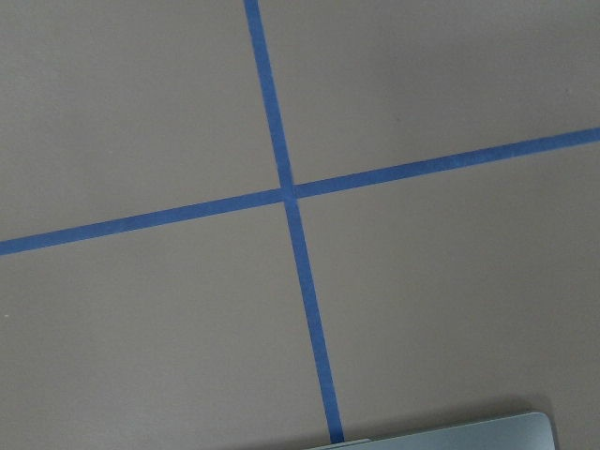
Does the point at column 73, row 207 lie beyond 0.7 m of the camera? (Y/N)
N
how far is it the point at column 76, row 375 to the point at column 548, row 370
0.398 m
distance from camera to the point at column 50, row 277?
0.369 m
